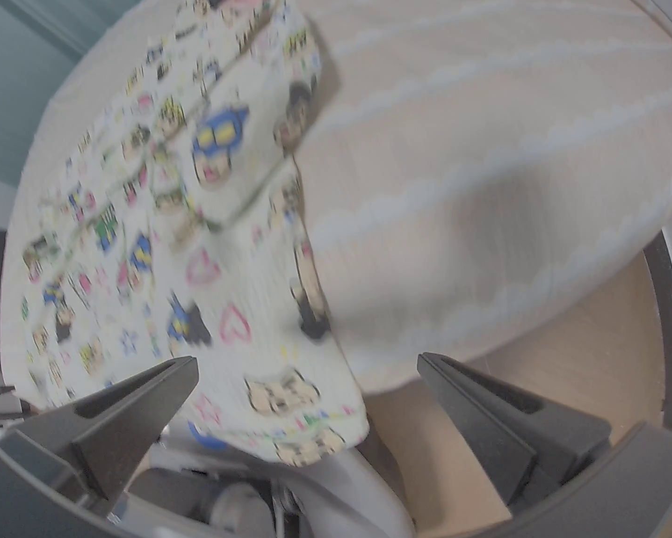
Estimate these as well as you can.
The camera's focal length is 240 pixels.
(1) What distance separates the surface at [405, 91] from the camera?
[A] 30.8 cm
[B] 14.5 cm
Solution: B
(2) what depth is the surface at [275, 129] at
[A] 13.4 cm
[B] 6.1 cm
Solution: A
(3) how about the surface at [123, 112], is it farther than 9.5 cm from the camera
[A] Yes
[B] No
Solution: A
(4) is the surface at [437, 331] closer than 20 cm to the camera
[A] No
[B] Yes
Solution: B
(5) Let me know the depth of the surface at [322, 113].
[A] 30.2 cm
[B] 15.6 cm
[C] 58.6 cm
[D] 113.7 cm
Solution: B
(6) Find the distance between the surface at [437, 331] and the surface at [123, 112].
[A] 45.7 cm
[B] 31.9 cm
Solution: A
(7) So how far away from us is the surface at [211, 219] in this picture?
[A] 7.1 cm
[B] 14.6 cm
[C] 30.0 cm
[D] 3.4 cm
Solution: B
